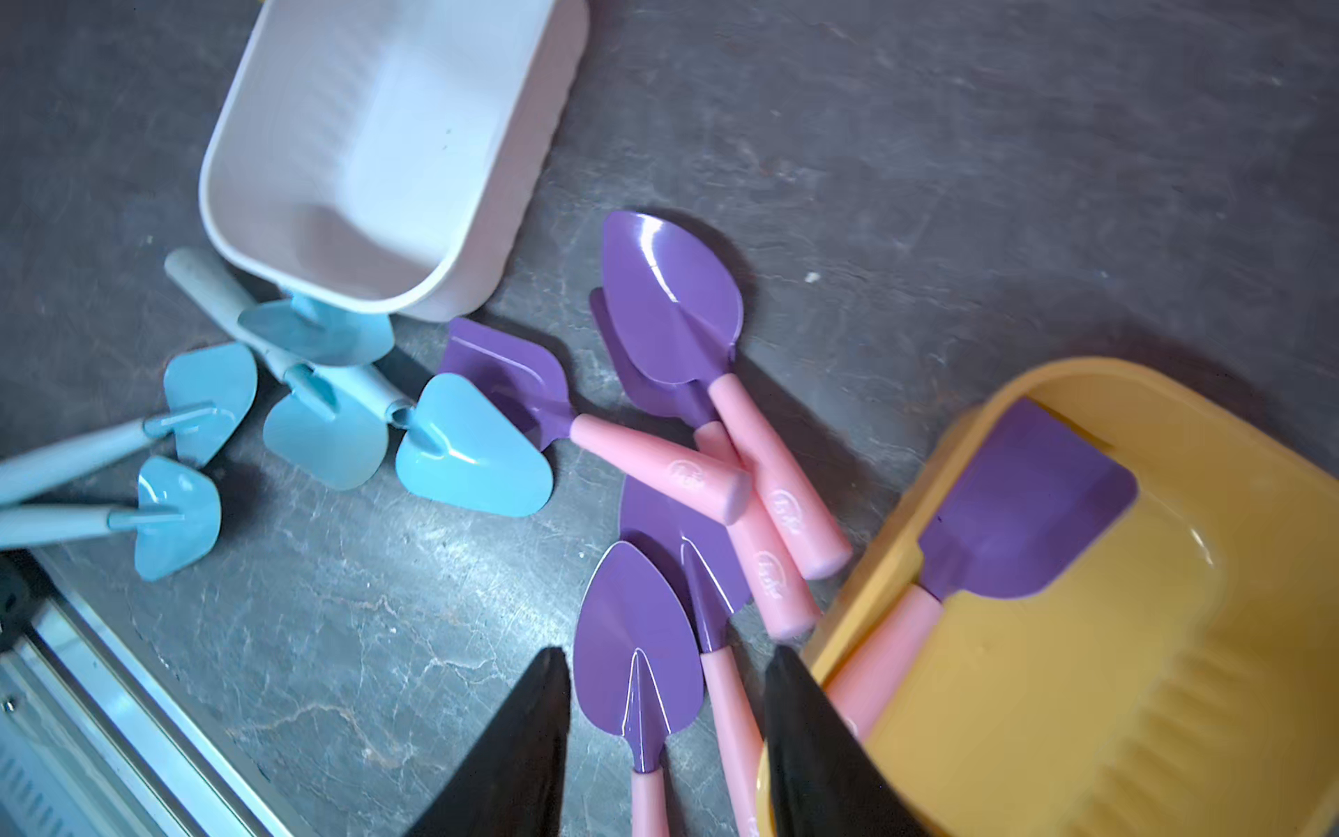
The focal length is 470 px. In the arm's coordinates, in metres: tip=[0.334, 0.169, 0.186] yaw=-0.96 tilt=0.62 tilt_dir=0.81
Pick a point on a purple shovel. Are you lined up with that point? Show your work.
Purple shovel: at (685, 545)
Going straight down, the gripper lands at: (705, 552)
Error right in the picture ≈ -0.011 m
Error up in the picture ≈ 0.003 m
Picture right, in the arm's axes = (cos(yaw), sin(yaw)) = (cos(-0.96), sin(-0.96)) = (0.574, -0.819)
Picture up, in the arm's axes = (-sin(yaw), cos(yaw)) = (0.819, 0.574)
Move = error right · picture right + error up · picture up = -0.011 · (0.574, -0.819) + 0.003 · (0.819, 0.574) = (-0.004, 0.011) m
Target = tip + move = (0.334, 0.169) + (-0.004, 0.011) = (0.330, 0.180) m
Distance to move = √((-0.004)² + 0.011²) = 0.012 m
Lined up (within 0.02 m)? 0.012 < 0.02, so yes
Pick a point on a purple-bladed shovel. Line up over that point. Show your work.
Purple-bladed shovel: at (634, 649)
Going straight down, the gripper lands at: (705, 552)
Error right in the picture ≈ -0.040 m
Error up in the picture ≈ -0.052 m
Picture right, in the arm's axes = (cos(yaw), sin(yaw)) = (cos(-0.96), sin(-0.96)) = (0.574, -0.819)
Picture up, in the arm's axes = (-sin(yaw), cos(yaw)) = (0.819, 0.574)
Move = error right · picture right + error up · picture up = -0.040 · (0.574, -0.819) + (-0.052) · (0.819, 0.574) = (-0.066, 0.003) m
Target = tip + move = (0.334, 0.169) + (-0.066, 0.003) = (0.268, 0.172) m
Distance to move = √((-0.066)² + 0.003²) = 0.066 m
Lined up before moving (within 0.02 m)? 0.066 ≥ 0.02, so no
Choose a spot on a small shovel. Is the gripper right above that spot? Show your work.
Small shovel: at (513, 370)
Going straight down, the gripper lands at: (705, 552)
Error right in the picture ≈ -0.117 m
Error up in the picture ≈ 0.098 m
Picture right, in the arm's axes = (cos(yaw), sin(yaw)) = (cos(-0.96), sin(-0.96)) = (0.574, -0.819)
Picture up, in the arm's axes = (-sin(yaw), cos(yaw)) = (0.819, 0.574)
Move = error right · picture right + error up · picture up = -0.117 · (0.574, -0.819) + 0.098 · (0.819, 0.574) = (0.013, 0.152) m
Target = tip + move = (0.334, 0.169) + (0.013, 0.152) = (0.347, 0.321) m
Distance to move = √(0.013² + 0.152²) = 0.153 m
Lined up (within 0.02 m)? 0.153 ≥ 0.02, so no
